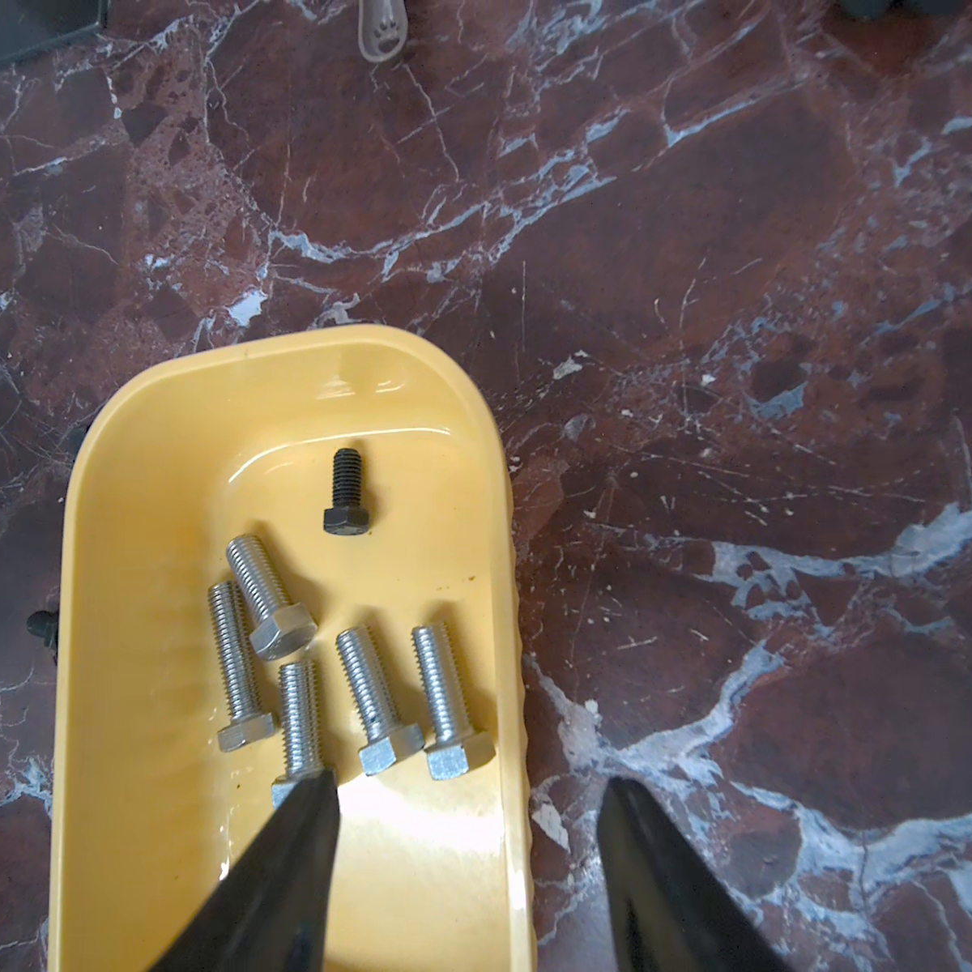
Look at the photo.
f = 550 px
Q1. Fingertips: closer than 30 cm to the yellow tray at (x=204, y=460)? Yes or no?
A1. Yes.

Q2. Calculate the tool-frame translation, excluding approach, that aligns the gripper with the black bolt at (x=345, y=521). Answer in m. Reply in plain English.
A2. To center the black bolt at (x=345, y=521) on the tool axis, the gripper moves 0.049 m left and 0.020 m down.

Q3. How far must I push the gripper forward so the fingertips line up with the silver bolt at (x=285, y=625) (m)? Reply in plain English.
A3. The fingertips would draw even with the silver bolt at (x=285, y=625) after a forward move of 0.107 m.

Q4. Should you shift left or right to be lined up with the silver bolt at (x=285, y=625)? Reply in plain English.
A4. With the gripper as reference, the silver bolt at (x=285, y=625) sits to the left.

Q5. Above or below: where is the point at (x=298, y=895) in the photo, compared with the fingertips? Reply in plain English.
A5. The point at (x=298, y=895) appears below the fingertips in the photo.

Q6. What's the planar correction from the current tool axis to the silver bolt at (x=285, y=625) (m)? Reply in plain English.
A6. Aligning the claw with the silver bolt at (x=285, y=625) in the end effector's frame takes 0.072 m left and 0.053 m down.

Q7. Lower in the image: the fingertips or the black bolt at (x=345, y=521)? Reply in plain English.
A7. In the image, the fingertips appear lower than the black bolt at (x=345, y=521).

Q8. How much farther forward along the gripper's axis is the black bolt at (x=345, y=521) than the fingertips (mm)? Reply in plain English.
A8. The forward offset of the black bolt at (x=345, y=521) from the gripper's fingertips along the gripper's pointing direction is 126 mm.

